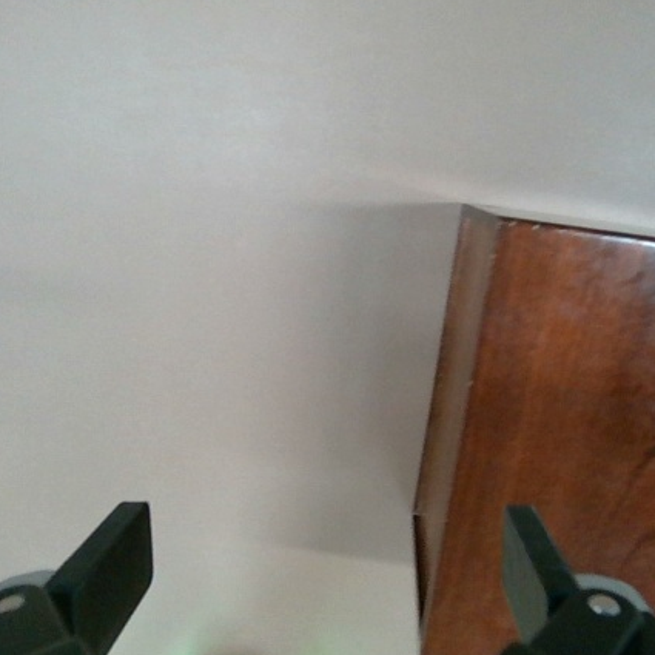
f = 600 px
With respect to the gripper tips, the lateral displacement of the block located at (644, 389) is 20 cm to the right.
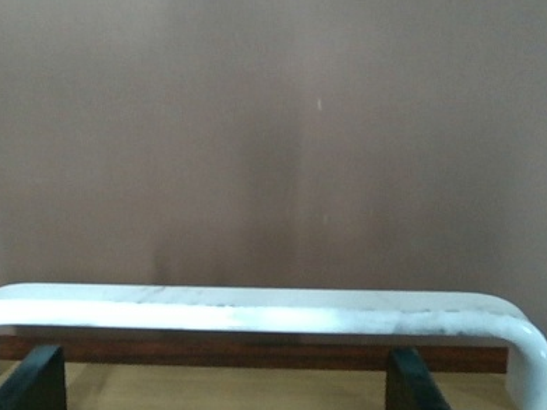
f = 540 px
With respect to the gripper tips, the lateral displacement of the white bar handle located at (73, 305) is 4 cm to the left.
